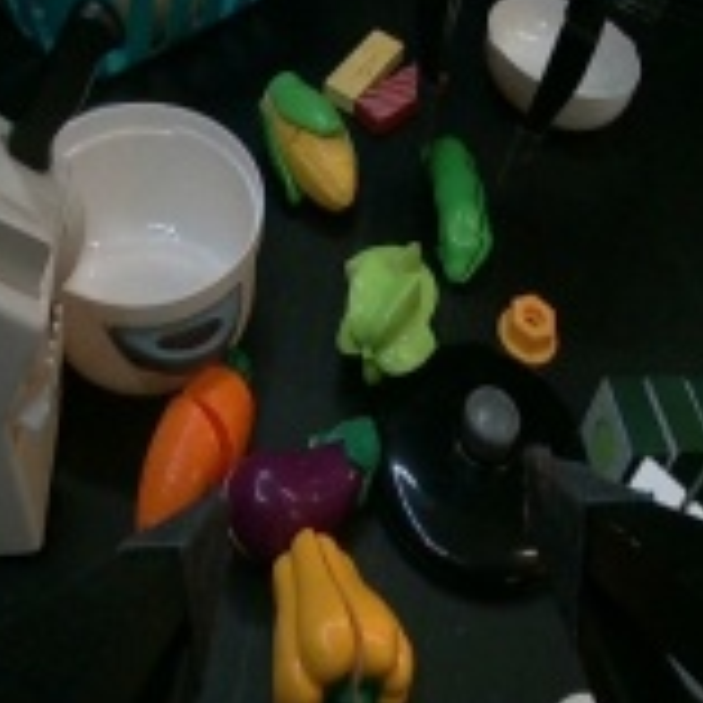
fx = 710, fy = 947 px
Question: As seen in the photo, which lies farther from the camera: the spot at (624,176) or the spot at (548,405)?
Answer: the spot at (624,176)

Question: As seen in the photo, which lies farther from the camera: the spot at (373,521) or the spot at (270,132)?
Answer: the spot at (270,132)

Question: As seen in the photo, which lies farther from the camera: the spot at (494,602) or the spot at (378,181)?
Answer: the spot at (378,181)

